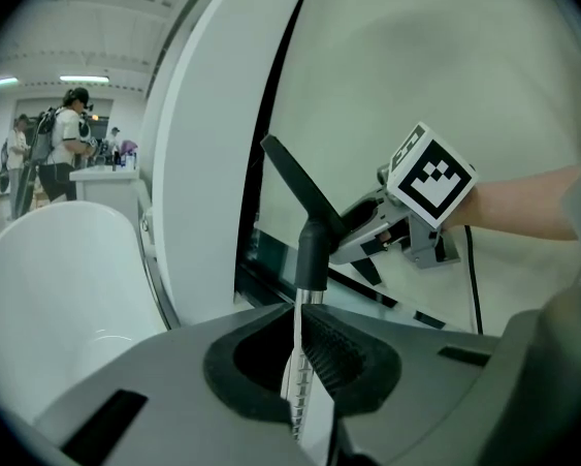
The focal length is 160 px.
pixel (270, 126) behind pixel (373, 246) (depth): 0.187 meters
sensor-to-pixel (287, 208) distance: 0.373 meters
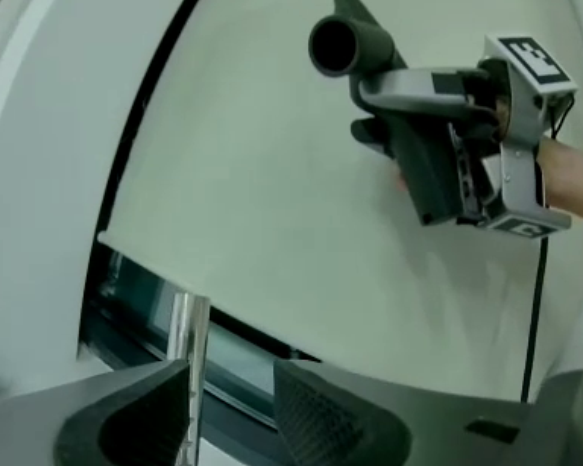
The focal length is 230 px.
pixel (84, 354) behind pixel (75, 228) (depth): 0.084 meters
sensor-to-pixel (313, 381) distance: 0.080 meters
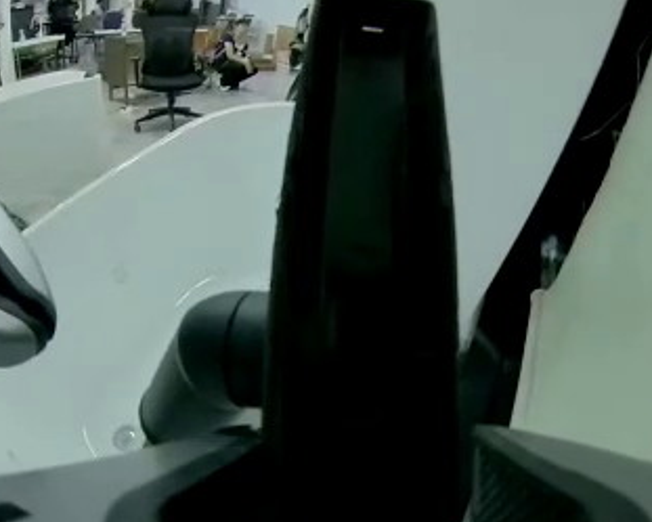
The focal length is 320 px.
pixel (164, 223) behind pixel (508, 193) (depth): 0.620 meters
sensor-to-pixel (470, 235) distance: 0.329 meters
